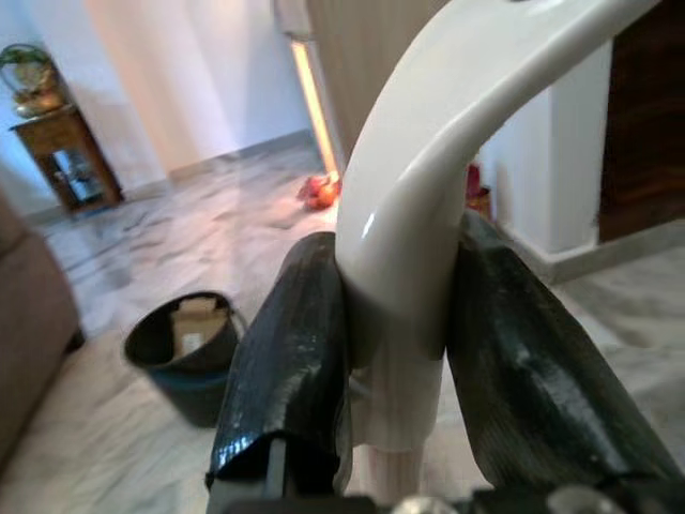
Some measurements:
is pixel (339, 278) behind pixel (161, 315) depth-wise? no
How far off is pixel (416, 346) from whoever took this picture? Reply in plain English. From where the picture was taken, pixel (416, 346) is about 3.1 inches away.
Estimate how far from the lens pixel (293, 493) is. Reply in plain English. Looking through the camera, pixel (293, 493) is about 3.5 inches away.
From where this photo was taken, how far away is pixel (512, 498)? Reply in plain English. The distance between the camera and pixel (512, 498) comes out to 3.4 inches.
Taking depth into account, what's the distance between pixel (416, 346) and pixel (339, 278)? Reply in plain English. As the crow flies, pixel (416, 346) to pixel (339, 278) is 0.8 inches.
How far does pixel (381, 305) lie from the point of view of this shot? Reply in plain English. Pixel (381, 305) appears at a camera distance of 2.9 inches.
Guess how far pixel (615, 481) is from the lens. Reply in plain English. As far as I can tell, pixel (615, 481) is 3.1 inches from the camera.
